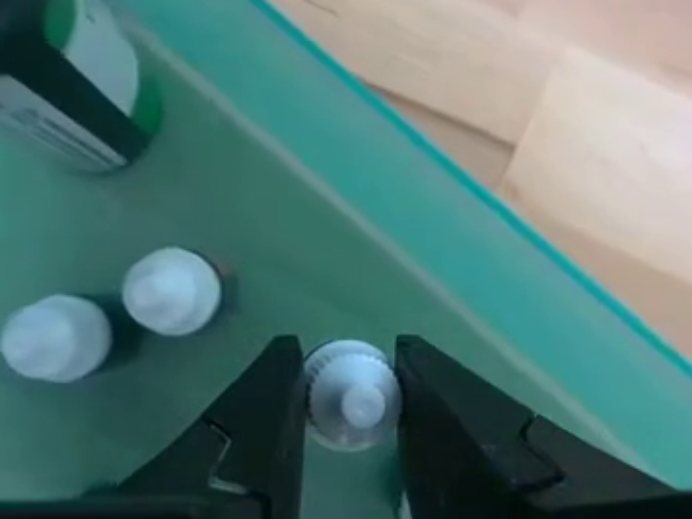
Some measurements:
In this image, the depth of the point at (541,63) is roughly 16.6 cm.
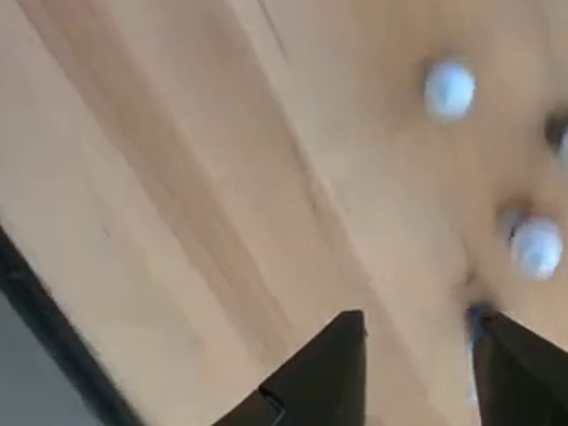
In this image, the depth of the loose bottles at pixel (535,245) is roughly 21.6 cm.
